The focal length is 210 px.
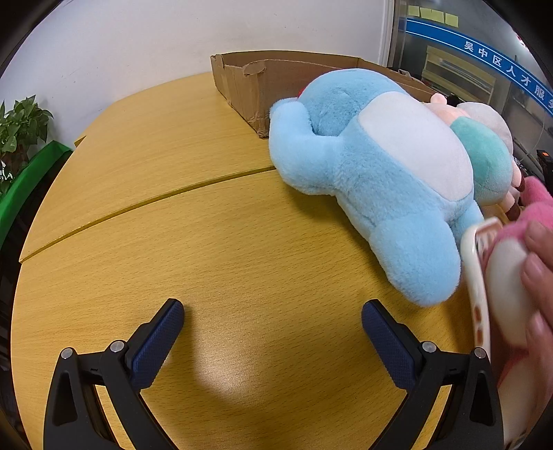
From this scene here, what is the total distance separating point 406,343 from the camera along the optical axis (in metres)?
0.067

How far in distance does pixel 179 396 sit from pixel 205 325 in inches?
1.92

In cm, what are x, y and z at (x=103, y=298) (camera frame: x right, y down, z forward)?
(-13.1, 4.7, 11.9)

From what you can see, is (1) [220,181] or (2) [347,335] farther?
(1) [220,181]

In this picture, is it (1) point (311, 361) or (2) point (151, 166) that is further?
(2) point (151, 166)

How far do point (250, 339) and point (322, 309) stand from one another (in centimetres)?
4.6

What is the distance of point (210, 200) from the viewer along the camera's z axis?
0.178 m

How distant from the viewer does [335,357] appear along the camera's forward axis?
0.104 m

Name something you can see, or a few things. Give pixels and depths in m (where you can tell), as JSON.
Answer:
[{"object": "wooden table", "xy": [194, 242], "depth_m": 0.151}, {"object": "blue band", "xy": [484, 55]}, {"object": "light blue plush", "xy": [366, 180]}, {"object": "cardboard box", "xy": [249, 87]}]

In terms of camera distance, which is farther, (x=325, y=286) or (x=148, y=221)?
(x=148, y=221)

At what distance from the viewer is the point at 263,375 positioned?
0.099m

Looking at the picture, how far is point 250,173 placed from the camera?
202mm

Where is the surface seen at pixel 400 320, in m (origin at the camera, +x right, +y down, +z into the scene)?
(0.084, 0.054, 0.115)

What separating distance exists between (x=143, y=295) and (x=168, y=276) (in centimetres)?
2.4

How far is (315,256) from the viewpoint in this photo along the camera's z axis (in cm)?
14.5

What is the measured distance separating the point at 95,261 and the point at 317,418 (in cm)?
20.5

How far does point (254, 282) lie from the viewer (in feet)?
0.435

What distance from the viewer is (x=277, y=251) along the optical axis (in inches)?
5.79
